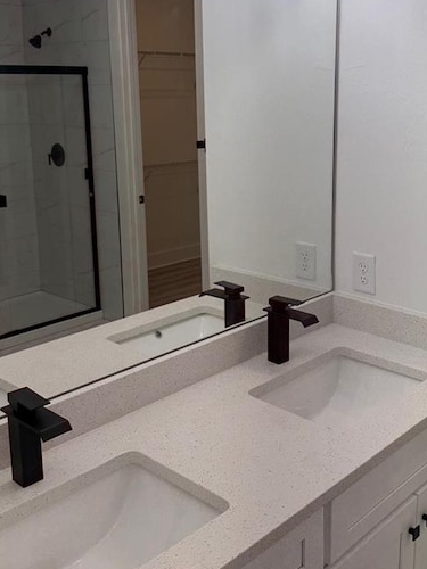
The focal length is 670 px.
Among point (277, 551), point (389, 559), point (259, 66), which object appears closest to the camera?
point (277, 551)

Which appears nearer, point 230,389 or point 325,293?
point 230,389

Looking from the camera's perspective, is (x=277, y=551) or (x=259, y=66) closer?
(x=277, y=551)

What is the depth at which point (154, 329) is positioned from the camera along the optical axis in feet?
5.40

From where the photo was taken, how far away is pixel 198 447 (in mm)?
1414

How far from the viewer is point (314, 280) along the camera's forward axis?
6.73 ft

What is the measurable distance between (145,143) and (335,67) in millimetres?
691

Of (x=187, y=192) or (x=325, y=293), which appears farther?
(x=325, y=293)

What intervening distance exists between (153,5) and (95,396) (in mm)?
901

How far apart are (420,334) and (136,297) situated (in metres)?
0.83

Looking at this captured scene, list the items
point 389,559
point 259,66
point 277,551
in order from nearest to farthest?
1. point 277,551
2. point 389,559
3. point 259,66

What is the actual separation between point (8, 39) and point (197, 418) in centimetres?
89

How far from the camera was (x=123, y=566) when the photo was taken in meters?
1.28

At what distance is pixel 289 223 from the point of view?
6.58 feet

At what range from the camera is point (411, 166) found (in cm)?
180

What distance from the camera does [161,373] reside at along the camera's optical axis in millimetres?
1617

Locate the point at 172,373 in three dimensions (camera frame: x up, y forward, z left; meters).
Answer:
(-0.21, 1.65, 0.10)

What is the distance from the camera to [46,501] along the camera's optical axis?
4.19ft

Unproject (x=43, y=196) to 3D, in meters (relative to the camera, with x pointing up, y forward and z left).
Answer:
(0.18, 1.38, 0.35)

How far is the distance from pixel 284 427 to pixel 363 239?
2.35 ft

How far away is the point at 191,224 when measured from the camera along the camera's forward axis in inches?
68.4

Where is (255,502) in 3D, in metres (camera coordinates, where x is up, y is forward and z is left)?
(-0.39, 1.24, -0.08)

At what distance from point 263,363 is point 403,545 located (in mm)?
547
